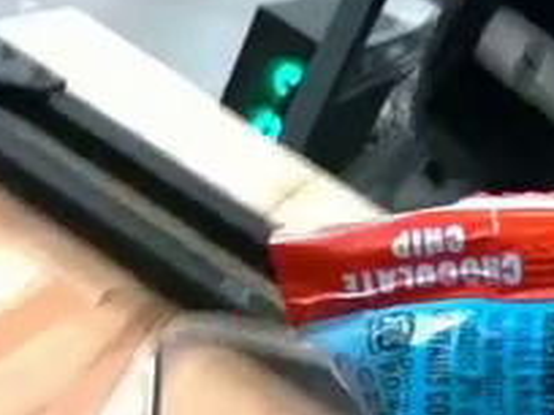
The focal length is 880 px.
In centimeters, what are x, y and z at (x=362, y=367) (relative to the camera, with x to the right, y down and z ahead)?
(0.9, 1.6, 8.9)

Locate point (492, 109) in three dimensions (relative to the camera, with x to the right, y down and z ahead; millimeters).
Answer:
(52, -23, 208)

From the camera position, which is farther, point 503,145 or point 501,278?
point 503,145

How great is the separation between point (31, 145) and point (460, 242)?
37.7 centimetres

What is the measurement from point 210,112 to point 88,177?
14.2 centimetres

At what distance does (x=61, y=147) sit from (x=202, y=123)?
11.2 cm

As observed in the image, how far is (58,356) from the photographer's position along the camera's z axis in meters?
0.349

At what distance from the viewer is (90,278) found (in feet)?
1.295

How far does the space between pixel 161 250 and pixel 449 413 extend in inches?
13.06

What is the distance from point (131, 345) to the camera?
36.9 cm

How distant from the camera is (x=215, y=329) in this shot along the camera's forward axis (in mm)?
393

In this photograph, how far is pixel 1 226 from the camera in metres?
0.403

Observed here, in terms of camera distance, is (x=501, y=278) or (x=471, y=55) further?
(x=471, y=55)

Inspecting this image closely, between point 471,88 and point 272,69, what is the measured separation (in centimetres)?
179.7

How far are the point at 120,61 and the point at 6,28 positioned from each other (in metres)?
0.067

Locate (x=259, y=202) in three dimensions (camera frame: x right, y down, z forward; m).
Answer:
(-0.008, -0.002, 0.500)

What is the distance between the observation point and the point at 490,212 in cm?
8.7

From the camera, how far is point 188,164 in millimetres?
504

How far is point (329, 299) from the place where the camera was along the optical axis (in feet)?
0.300

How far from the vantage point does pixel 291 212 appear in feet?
1.647
